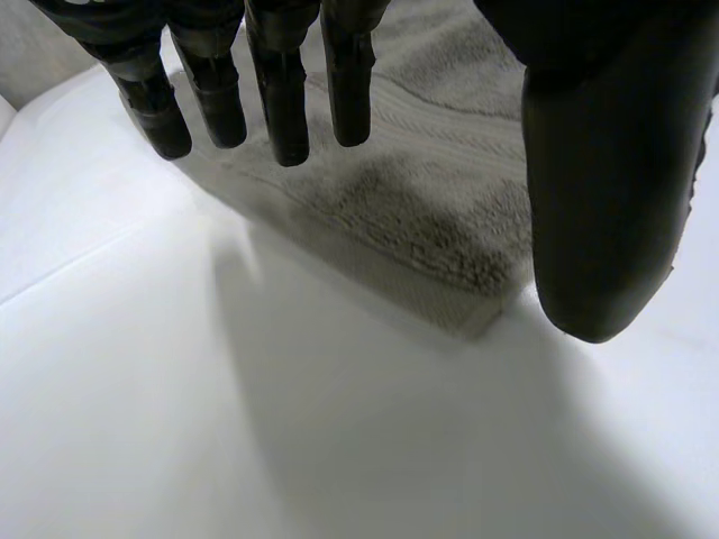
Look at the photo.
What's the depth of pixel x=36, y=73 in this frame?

about 25.1 in

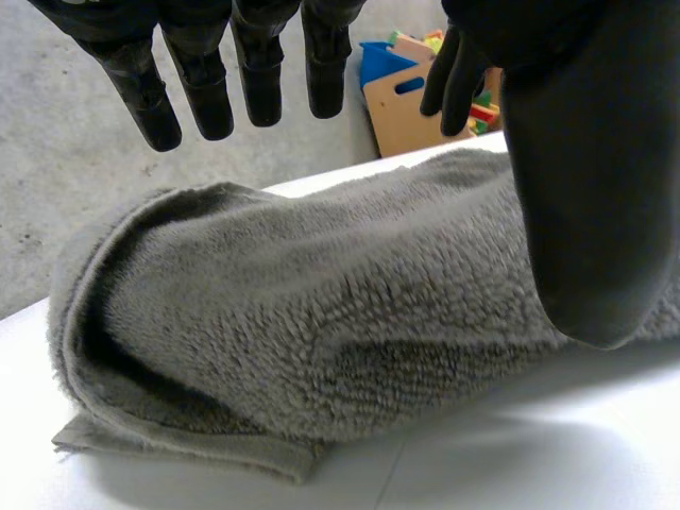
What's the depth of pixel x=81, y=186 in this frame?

about 22.6 in

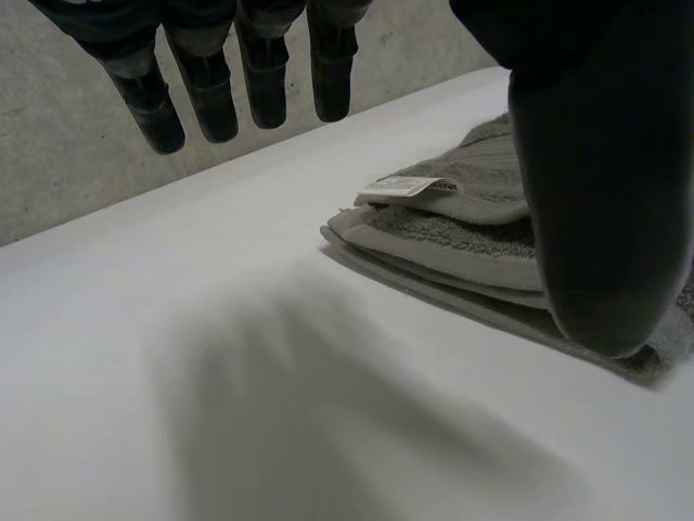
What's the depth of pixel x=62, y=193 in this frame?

about 22.1 in

